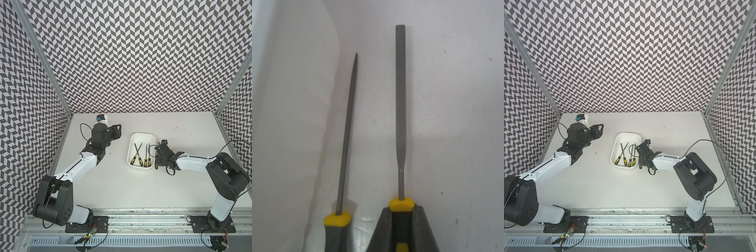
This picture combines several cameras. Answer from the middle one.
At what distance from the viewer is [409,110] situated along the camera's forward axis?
10.8cm

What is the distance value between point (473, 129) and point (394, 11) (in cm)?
11.2

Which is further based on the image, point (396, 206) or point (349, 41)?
point (349, 41)

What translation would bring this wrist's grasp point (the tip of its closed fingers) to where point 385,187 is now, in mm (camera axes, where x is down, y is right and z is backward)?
(-11, -8, -11)

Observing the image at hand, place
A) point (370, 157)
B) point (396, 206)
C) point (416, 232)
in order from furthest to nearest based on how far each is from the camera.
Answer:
point (370, 157) → point (396, 206) → point (416, 232)

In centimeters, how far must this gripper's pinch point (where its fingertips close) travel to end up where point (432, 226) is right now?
2.7

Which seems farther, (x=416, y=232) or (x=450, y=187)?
(x=450, y=187)

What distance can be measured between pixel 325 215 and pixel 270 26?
0.358 ft

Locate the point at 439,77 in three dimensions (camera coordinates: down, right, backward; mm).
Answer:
(-35, 49, -107)

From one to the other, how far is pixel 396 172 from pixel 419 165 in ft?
0.056

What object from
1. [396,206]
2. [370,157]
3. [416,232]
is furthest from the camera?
[370,157]

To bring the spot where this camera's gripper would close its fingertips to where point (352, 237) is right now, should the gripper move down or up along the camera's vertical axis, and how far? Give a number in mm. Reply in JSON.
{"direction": "down", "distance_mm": 22}

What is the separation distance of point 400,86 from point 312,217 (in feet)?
0.374

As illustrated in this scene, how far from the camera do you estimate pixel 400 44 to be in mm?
114

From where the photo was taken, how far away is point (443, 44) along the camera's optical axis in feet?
0.363

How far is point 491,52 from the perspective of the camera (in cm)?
10.3

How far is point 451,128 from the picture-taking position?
10.0 cm

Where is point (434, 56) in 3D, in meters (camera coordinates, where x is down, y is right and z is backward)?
(-0.052, 0.046, -0.111)

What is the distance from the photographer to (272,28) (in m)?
0.064

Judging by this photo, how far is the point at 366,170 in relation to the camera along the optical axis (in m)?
0.107

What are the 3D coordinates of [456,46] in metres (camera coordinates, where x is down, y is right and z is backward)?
(-0.059, 0.063, -0.109)

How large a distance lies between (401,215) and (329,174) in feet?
0.197

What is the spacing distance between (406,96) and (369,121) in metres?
0.034

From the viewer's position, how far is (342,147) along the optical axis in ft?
0.368

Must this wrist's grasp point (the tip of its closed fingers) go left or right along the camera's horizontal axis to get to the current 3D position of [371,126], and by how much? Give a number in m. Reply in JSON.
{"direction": "left", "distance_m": 0.018}

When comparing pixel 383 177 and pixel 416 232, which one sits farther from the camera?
pixel 383 177

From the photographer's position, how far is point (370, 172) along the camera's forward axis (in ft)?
0.347
